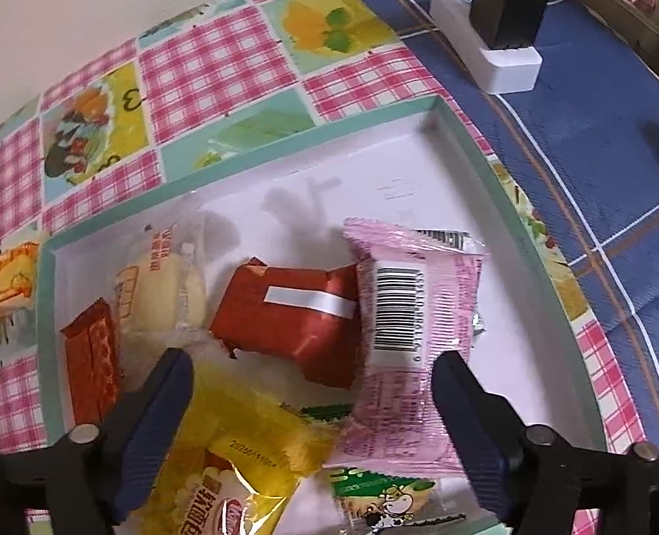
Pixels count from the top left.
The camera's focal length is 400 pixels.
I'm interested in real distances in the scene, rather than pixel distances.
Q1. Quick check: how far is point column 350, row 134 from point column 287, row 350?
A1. 140 mm

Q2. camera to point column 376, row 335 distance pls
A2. 148 mm

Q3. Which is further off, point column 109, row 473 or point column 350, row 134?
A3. point column 350, row 134

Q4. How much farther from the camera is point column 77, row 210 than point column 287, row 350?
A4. 103 mm

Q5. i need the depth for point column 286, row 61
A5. 295 mm

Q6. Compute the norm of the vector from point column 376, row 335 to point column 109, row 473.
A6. 106 mm

